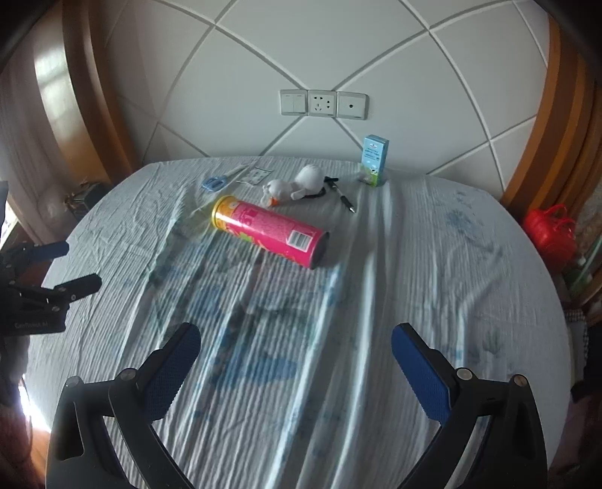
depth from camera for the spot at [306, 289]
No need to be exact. Somewhere near 14 in.
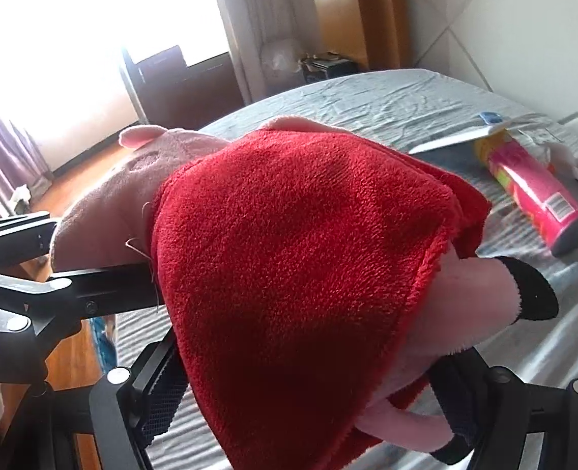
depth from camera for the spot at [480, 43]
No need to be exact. Somewhere near 25 in.
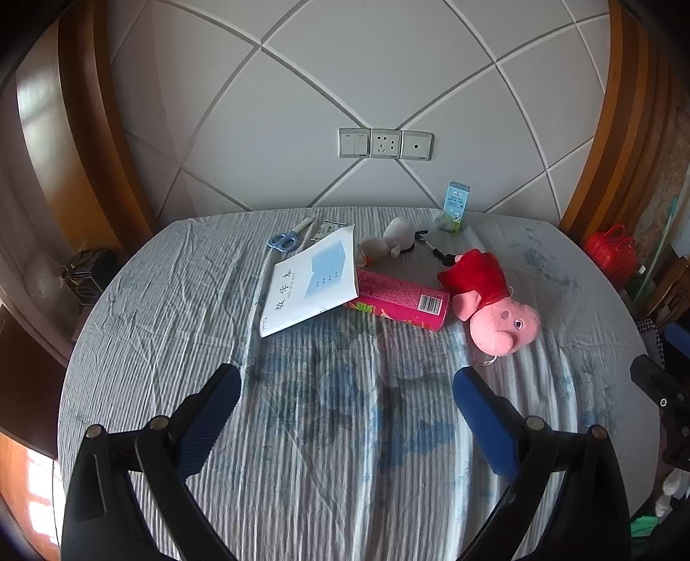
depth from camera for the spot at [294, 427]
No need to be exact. Somewhere near 13 in.
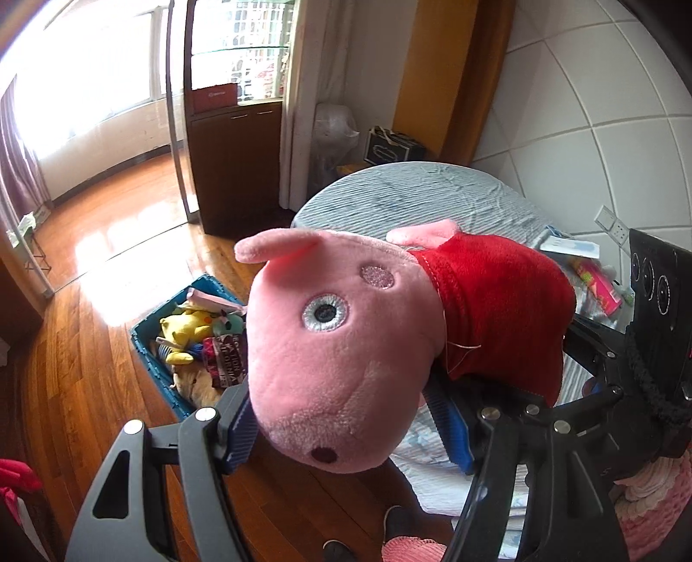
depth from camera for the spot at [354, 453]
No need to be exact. Somewhere near 3 in.
